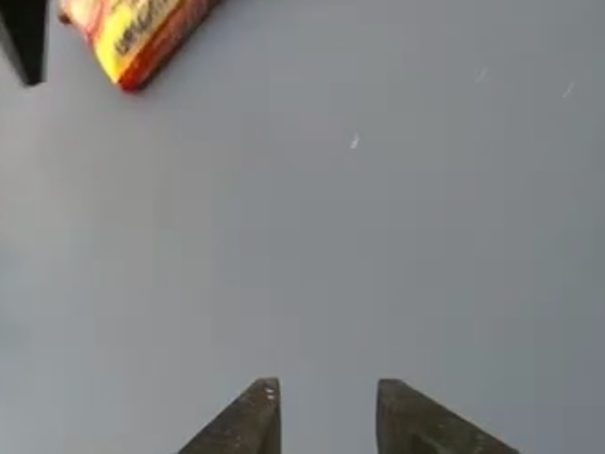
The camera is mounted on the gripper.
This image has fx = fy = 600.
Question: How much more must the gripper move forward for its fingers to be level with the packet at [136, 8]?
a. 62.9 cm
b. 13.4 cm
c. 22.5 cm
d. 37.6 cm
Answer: d. 37.6 cm

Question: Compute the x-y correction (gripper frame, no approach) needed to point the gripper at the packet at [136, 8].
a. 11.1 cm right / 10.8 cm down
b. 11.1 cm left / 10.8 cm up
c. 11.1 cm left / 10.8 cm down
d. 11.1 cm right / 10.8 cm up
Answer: b. 11.1 cm left / 10.8 cm up

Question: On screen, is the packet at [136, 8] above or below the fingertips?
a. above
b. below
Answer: a. above

